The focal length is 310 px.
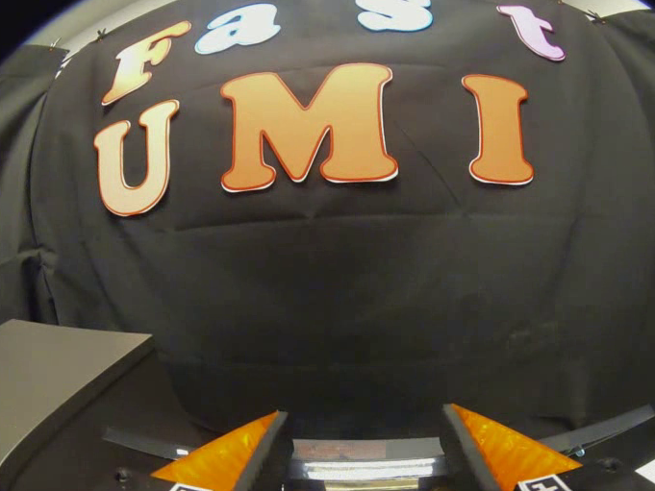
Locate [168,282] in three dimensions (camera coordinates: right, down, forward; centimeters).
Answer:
(-40.3, 9.2, 72.2)

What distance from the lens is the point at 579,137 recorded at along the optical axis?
0.559 m

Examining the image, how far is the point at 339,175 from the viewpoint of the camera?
630 millimetres

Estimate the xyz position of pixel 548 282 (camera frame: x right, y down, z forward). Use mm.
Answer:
(533, 81, 624)

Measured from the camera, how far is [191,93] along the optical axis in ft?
2.116

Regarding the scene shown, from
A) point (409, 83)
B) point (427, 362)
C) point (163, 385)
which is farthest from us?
point (427, 362)

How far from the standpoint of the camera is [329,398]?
2.312 ft

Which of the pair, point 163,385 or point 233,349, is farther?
point 233,349

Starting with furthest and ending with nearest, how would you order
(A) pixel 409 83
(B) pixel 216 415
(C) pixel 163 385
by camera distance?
1. (B) pixel 216 415
2. (A) pixel 409 83
3. (C) pixel 163 385

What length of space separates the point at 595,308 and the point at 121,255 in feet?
4.309

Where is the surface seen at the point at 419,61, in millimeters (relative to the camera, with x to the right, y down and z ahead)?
(187, -500, 581)

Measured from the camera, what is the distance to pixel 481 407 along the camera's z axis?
684mm

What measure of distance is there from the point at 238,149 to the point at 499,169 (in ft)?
1.851

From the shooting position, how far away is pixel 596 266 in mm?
599

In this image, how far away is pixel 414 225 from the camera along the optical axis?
63.5cm

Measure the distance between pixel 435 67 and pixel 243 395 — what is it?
1049mm

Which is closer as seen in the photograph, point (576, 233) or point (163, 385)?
point (163, 385)

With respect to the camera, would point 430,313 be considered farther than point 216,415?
No

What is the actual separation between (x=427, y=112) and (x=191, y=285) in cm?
69.6

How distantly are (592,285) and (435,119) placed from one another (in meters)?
0.627

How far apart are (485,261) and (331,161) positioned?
0.411 metres

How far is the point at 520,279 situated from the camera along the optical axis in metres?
0.630

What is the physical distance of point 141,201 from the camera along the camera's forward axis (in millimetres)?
698
